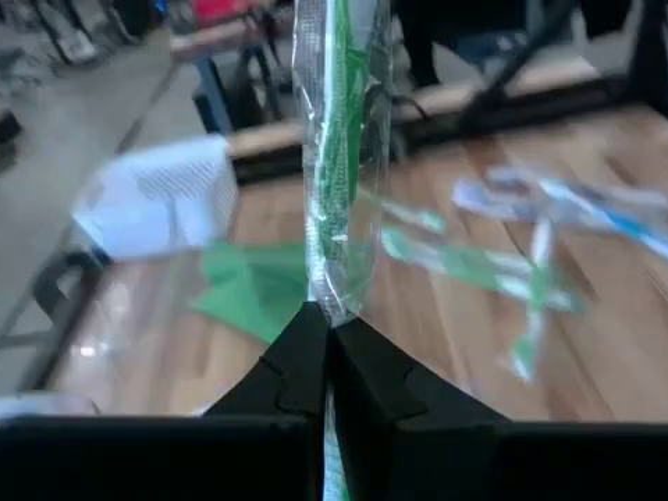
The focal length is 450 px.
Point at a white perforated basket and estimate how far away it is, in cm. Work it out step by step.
Position in the image: (156, 206)
Endpoints: (76, 219), (235, 184)
Size in the image = √((235 - 76)² + (219 - 184)²) = 163 px
Physical size ≈ 20.8 cm
Distance from the camera = focal length · physical size / size in the image = 450 · 20.8 / 163 = 57.4 cm
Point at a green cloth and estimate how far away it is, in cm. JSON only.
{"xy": [255, 273], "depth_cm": 46.2}
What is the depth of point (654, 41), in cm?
52.1
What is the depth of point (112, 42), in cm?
550.0
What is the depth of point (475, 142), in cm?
60.6
